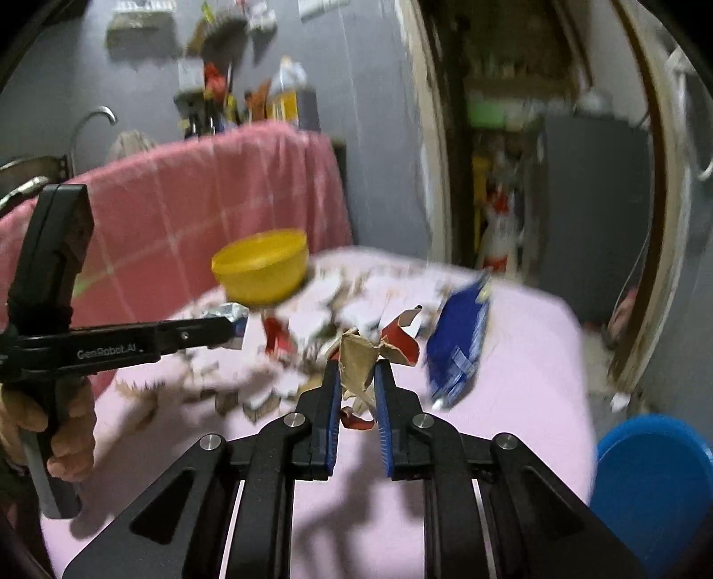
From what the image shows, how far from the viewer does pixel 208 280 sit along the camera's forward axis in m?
0.395

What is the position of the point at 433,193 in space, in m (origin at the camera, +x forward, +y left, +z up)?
(0.629, -0.198, 0.258)

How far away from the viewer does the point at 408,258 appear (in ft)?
2.417

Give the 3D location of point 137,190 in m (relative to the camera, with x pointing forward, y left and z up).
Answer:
(0.257, 0.283, 0.140)

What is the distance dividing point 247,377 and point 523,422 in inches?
8.69

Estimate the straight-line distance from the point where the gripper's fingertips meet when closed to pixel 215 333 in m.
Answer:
0.101

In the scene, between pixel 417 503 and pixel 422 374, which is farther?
pixel 422 374

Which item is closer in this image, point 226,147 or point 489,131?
point 226,147

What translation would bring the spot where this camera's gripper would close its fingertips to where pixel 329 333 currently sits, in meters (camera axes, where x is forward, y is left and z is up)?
(0.140, 0.025, 0.000)

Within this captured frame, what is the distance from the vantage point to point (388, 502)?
4.42 inches

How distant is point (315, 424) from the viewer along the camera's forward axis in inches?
3.05

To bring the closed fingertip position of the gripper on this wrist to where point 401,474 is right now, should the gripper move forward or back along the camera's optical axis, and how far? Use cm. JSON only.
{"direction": "back", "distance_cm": 6.6}

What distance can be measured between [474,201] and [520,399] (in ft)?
4.865

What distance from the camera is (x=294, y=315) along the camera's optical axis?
1.029 feet

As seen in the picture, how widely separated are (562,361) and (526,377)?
0.044m

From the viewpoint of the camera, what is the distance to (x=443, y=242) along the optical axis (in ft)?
2.253

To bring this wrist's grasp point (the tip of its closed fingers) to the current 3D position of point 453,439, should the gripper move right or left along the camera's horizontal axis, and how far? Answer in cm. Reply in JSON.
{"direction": "right", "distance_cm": 2.7}

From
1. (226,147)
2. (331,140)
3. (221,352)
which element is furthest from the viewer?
(331,140)

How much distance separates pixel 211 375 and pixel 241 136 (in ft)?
1.292

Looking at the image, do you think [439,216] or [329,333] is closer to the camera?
[329,333]

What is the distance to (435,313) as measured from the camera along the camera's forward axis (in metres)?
0.243

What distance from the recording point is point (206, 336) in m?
0.158

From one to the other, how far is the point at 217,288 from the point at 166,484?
401mm

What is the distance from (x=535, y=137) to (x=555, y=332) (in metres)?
1.009

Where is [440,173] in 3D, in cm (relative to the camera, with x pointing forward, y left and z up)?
(60.3, -21.4, 30.3)

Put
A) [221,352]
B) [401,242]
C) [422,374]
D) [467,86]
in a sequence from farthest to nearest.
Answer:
[467,86] → [401,242] → [221,352] → [422,374]

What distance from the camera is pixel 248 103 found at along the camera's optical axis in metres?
0.612
